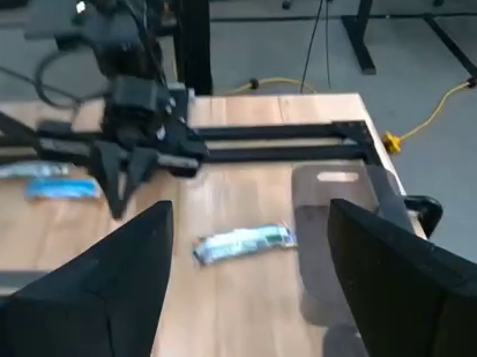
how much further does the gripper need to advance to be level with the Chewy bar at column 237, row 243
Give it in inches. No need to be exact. 14 in.
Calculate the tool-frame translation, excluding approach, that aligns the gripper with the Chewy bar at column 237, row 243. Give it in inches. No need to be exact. Right 1 in, then down 10 in.
